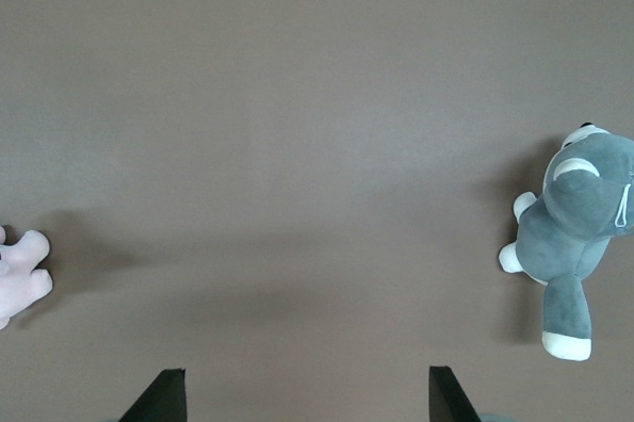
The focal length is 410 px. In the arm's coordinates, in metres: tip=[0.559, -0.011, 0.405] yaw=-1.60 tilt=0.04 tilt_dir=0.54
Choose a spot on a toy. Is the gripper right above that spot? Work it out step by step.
Toy: at (605, 184)
Going straight down, the gripper lands at: (330, 242)
Error right in the image ~ 0.284 m
Error up in the image ~ 0.075 m
Image right, in the arm's axes = (cos(yaw), sin(yaw)) = (cos(-1.60), sin(-1.60)) = (-0.029, -1.000)
Image up, in the arm's axes = (-sin(yaw), cos(yaw)) = (1.000, -0.029)
Move = error right * image right + error up * image up = 0.284 * (-0.029, -1.000) + 0.075 * (1.000, -0.029) = (0.067, -0.286) m
Goal = tip + move = (0.559, -0.011) + (0.067, -0.286) = (0.626, -0.297) m
Length of the move = sqrt(0.067**2 + (-0.286)**2) = 0.294 m
Lined up (within 0.02 m)? 0.294 >= 0.02, so no
